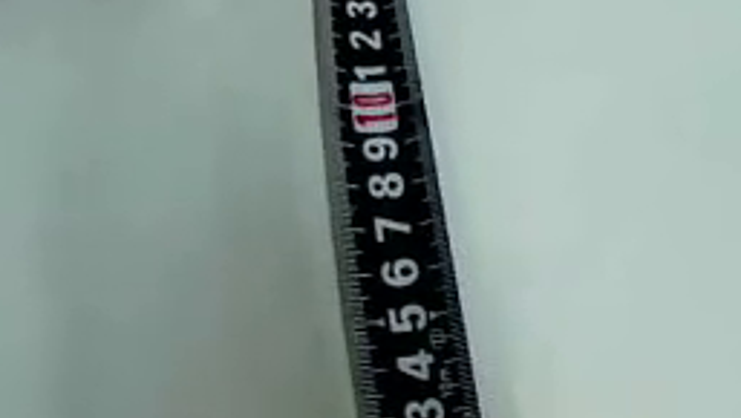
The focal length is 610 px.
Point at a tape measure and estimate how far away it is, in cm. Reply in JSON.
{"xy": [405, 327], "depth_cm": 11.9}
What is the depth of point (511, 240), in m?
0.143
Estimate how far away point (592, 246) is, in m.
0.142
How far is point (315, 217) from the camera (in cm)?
14.6
